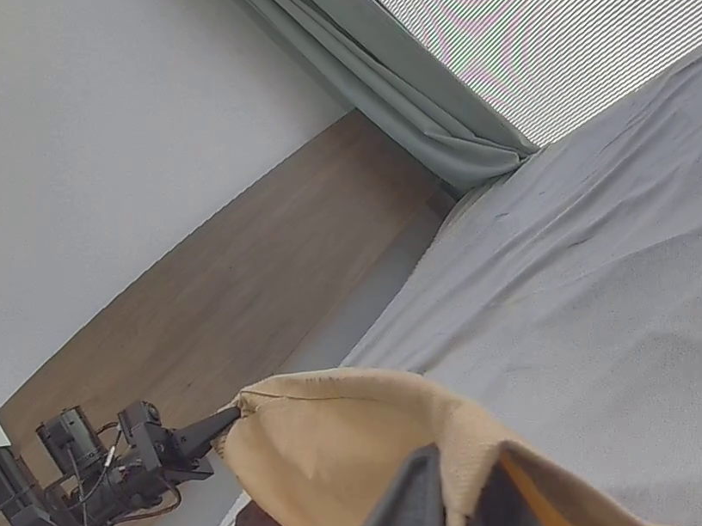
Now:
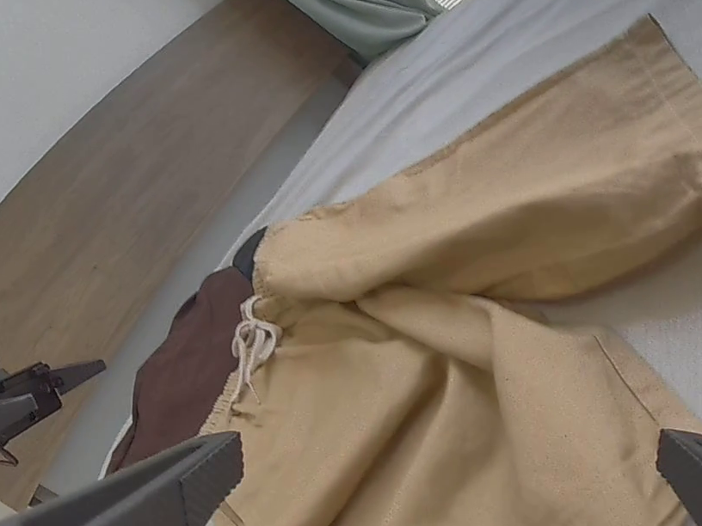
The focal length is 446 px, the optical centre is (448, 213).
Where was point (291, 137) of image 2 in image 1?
[385, 267]
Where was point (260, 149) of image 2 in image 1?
[355, 279]
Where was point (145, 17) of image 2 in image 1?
[251, 142]
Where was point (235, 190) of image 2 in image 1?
[330, 318]
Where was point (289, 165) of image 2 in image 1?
[382, 295]
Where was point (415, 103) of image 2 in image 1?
[524, 273]
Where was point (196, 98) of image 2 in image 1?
[297, 226]
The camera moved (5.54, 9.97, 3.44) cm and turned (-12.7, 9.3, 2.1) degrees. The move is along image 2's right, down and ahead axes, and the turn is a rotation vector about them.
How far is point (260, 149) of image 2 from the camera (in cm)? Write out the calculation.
Same point in image 1: (355, 279)
Lens distortion: too large to triangulate
Estimated depth ≈ 112.6 cm
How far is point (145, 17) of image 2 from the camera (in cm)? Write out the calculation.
Same point in image 1: (251, 142)
Lens distortion: too large to triangulate
Estimated depth ≈ 102.7 cm
